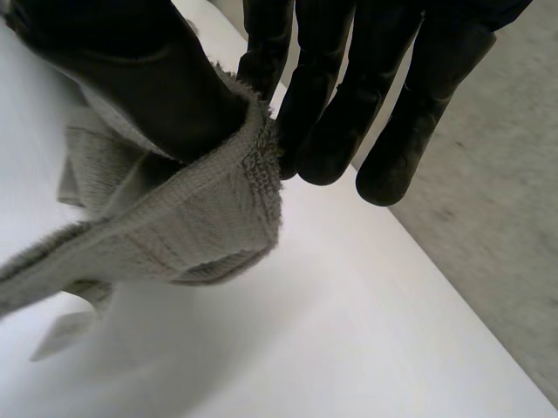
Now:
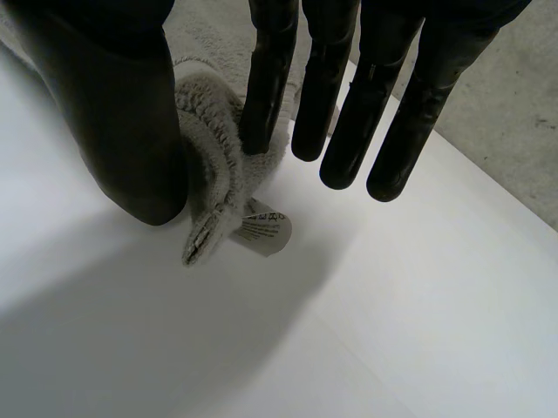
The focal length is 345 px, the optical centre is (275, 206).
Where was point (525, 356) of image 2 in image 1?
out of view
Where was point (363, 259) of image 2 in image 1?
out of view
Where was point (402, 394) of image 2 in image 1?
out of view
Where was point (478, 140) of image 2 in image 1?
[490, 302]
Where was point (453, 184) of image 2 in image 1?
[451, 361]
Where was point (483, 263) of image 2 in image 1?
out of view
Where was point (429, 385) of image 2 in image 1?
out of view
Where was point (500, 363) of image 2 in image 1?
out of view
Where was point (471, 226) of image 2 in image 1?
out of view
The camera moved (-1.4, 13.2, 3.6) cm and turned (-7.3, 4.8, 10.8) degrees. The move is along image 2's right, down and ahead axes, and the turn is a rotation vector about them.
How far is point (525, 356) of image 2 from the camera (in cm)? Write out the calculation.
In image 1: out of view, so can't triangulate
Depth by eye ≈ 23.2 cm
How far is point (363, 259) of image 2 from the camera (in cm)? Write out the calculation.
In image 1: out of view, so can't triangulate
Depth by eye ≈ 21.1 cm
